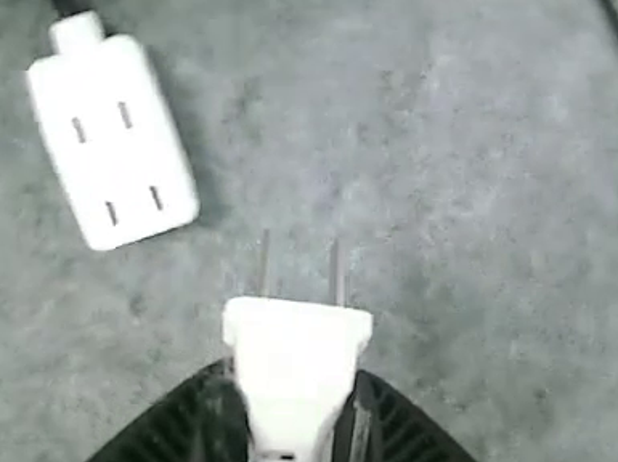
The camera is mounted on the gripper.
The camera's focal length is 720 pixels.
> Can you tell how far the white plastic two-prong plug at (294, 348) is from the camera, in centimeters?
12.0 cm.
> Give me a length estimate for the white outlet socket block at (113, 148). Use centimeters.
5.8 cm.
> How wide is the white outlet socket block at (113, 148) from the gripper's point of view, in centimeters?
3.2 cm.
